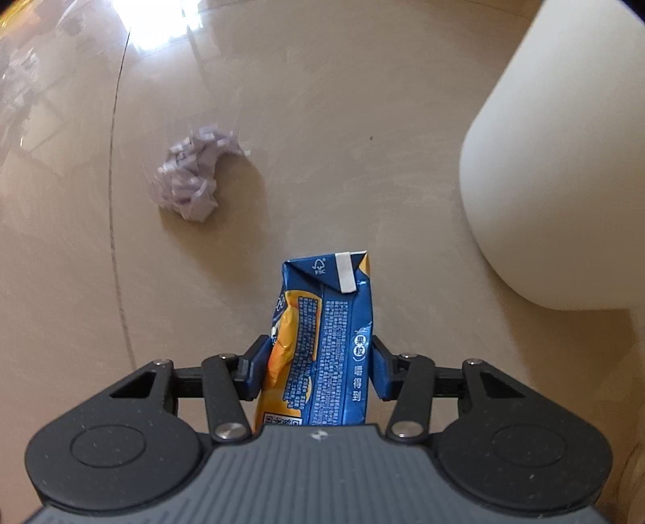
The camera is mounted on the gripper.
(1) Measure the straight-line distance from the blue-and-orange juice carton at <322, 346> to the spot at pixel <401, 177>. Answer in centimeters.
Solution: That's roughly 18.4 cm.
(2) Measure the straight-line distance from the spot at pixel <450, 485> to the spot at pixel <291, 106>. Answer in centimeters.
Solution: That's roughly 30.8 cm.
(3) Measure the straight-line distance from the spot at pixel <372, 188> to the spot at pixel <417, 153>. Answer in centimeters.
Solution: That's roughly 6.2 cm.
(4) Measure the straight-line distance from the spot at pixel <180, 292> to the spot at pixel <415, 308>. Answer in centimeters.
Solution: That's roughly 19.6 cm.
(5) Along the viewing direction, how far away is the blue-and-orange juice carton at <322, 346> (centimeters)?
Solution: That's 14.0 cm.
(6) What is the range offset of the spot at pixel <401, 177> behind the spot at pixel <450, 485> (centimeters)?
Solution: 21.4 cm.
